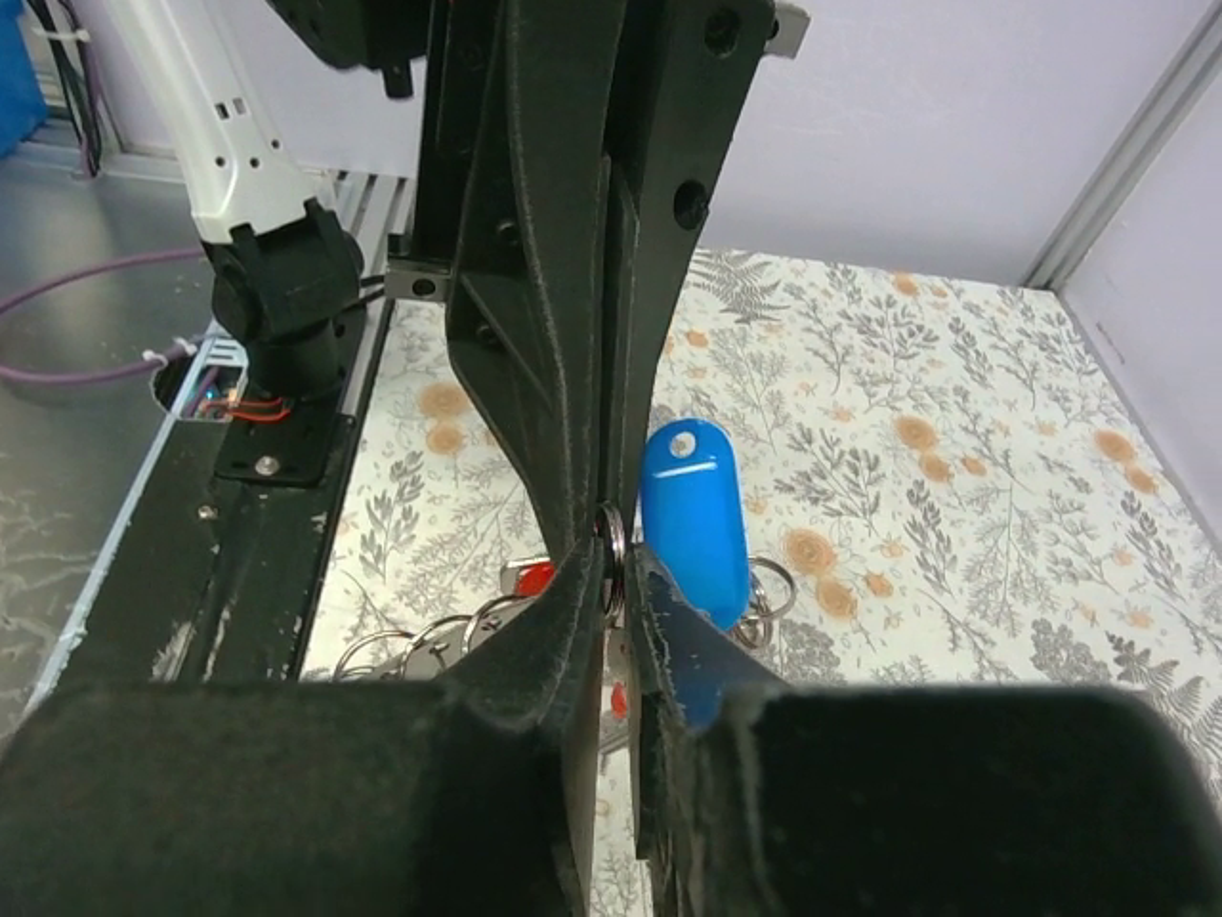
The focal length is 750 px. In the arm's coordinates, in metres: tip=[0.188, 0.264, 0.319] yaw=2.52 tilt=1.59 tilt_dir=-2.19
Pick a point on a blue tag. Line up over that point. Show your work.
Blue tag: pixel (690, 476)
Going straight down, the gripper lands at: (523, 896)
Gap right in the picture ≈ 0.014 m
Gap up in the picture ≈ 0.014 m
Picture right, in the arm's axes = (cos(yaw), sin(yaw)) = (cos(2.52), sin(2.52)) = (-0.813, 0.582)
Picture up, in the arm's axes = (-sin(yaw), cos(yaw)) = (-0.582, -0.813)
Move = gap right * picture right + gap up * picture up = 0.014 * (-0.813, 0.582) + 0.014 * (-0.582, -0.813) = (-0.020, -0.003) m
New position = tip + move = (0.188, 0.264) + (-0.020, -0.003) = (0.168, 0.261) m
Distance to move = sqrt((-0.020)^2 + (-0.003)^2) = 0.02022 m
Lined up before the move (within 0.02 m)? 0.02022 >= 0.02, so no
